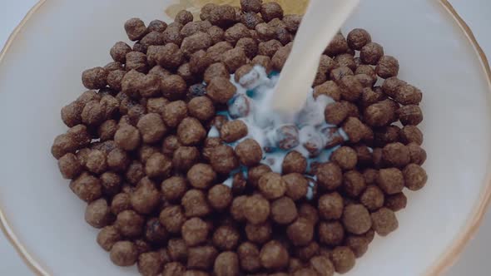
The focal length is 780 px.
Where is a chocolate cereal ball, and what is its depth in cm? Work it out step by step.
Position in the image: (145, 197)
Edge pixels: (141, 213), (149, 179)
Size in the image = √((149 - 141)² + (213 - 179)²) = 35 px
True size ≈ 1.2 cm
Distance = focal length × true size / size in the image = 780 × 1.2 / 35 = 26.7 cm
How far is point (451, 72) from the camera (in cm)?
30.4
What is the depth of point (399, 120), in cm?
30.2
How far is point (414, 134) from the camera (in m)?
0.292
